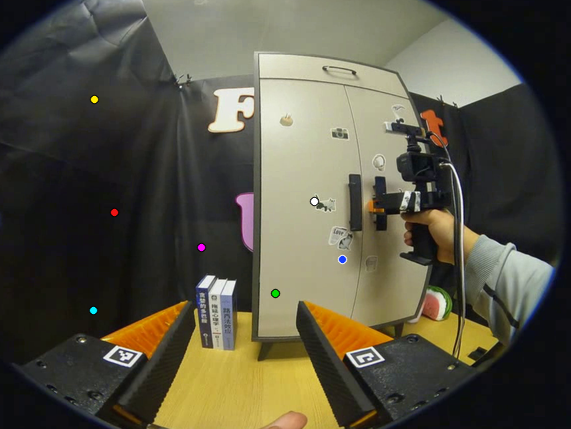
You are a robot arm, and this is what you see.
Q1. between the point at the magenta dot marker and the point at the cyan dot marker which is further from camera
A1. the point at the magenta dot marker

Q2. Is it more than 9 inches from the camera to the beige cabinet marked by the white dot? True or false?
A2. true

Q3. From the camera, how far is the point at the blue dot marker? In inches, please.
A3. about 20.1 inches

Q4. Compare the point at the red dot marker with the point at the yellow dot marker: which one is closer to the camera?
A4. the point at the yellow dot marker

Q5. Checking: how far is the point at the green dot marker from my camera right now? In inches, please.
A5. about 19.0 inches

